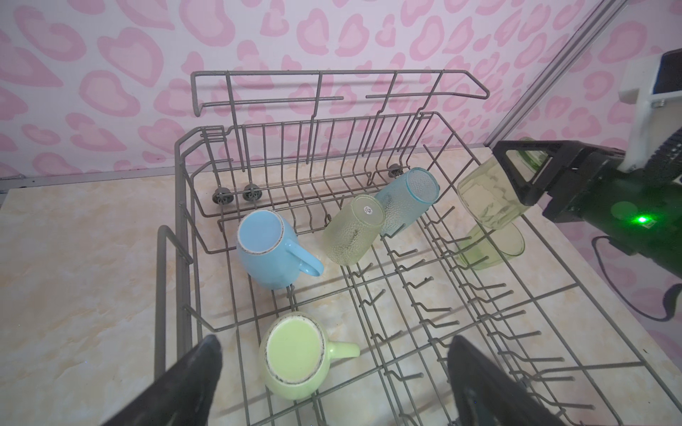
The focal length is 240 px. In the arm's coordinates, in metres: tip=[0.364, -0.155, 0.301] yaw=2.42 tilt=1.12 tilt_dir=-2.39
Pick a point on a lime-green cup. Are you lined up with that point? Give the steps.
Lime-green cup: pixel (297, 352)
Where the gripper would land if lowered vertically: (295, 381)
Gap right in the picture ~ -0.001 m
Gap up in the picture ~ 0.021 m
Picture right, in the arm's axes = (cos(yaw), sin(yaw)) = (cos(2.42), sin(2.42)) = (-0.751, 0.661)
Picture up, in the arm's axes = (-sin(yaw), cos(yaw)) = (-0.661, -0.751)
Move = gap right * picture right + gap up * picture up = -0.001 * (-0.751, 0.661) + 0.021 * (-0.661, -0.751) = (-0.013, -0.016) m
Goal = tip + move = (0.364, -0.155) + (-0.013, -0.016) = (0.351, -0.171) m
Distance to move = sqrt((-0.013)**2 + (-0.016)**2) = 0.021 m
Lined up (within 0.02 m)? 0.021 >= 0.02, so no
